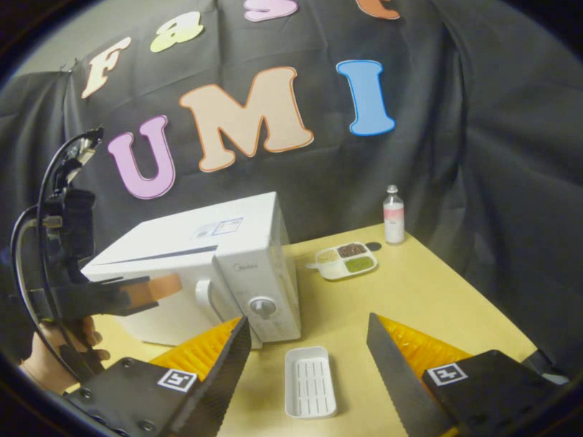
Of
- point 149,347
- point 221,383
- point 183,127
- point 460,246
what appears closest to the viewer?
point 221,383

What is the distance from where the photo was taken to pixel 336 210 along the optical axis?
762mm

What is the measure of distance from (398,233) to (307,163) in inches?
14.28

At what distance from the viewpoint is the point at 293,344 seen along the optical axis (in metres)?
0.38

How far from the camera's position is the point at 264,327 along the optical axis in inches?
14.08

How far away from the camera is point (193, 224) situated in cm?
44.7

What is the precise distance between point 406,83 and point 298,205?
62.1cm

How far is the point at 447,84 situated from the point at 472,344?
0.89m

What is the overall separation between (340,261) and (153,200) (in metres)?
0.67

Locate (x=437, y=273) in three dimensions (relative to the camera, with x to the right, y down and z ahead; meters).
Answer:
(0.344, 0.146, 0.450)

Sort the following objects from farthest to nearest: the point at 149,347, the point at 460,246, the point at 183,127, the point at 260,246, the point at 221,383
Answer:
the point at 460,246 → the point at 183,127 → the point at 149,347 → the point at 260,246 → the point at 221,383

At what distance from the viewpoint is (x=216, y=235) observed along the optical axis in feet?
1.19

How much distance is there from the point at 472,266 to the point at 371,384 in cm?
78.5

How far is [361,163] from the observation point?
27.50 inches

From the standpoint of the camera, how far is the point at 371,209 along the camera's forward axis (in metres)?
0.76

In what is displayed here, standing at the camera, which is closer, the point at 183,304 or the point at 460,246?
the point at 183,304

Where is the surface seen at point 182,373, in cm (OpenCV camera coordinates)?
(-4.4, 6.8, 6.2)

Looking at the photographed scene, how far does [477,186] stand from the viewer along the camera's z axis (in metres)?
0.62

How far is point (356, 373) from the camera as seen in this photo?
0.28 metres

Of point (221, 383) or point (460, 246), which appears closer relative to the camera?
point (221, 383)

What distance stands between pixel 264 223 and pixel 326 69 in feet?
1.91

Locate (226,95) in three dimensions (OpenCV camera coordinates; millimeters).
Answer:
(-204, -425, 584)

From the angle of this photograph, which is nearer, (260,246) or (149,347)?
(260,246)
